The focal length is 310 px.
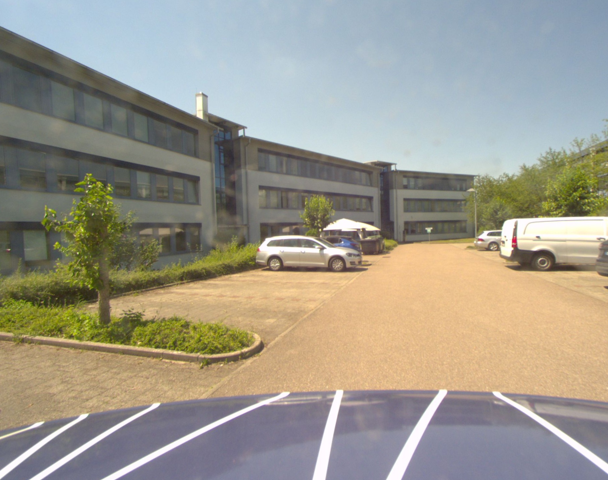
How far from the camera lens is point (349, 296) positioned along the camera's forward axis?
8134mm

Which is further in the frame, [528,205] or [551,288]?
[528,205]

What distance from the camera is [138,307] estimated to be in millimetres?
7621

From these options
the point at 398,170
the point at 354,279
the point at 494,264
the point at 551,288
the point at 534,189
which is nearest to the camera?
the point at 551,288

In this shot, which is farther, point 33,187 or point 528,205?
point 528,205

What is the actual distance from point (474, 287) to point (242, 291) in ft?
22.1

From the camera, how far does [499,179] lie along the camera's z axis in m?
36.0

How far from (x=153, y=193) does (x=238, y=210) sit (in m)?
8.13

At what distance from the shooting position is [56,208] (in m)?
14.4

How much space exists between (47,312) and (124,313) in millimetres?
1365

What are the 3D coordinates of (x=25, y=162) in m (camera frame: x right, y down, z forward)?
(-10.98, -3.09, 13.67)

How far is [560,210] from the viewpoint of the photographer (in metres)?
11.5

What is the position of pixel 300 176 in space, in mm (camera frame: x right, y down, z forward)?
(-100, -6224, 30082)

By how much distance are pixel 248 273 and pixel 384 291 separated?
6.78m

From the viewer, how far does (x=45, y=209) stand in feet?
46.0

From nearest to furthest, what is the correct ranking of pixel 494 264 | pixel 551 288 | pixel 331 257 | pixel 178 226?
1. pixel 551 288
2. pixel 331 257
3. pixel 494 264
4. pixel 178 226

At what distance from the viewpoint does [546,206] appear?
1189cm

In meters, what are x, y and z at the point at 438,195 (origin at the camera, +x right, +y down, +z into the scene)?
(20.17, -6.58, 43.15)

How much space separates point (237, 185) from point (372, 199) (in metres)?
18.9

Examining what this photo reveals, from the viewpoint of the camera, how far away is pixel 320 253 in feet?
40.3

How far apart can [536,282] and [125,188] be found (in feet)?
62.4

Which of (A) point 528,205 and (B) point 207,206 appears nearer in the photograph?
(B) point 207,206

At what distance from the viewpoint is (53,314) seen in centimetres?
686
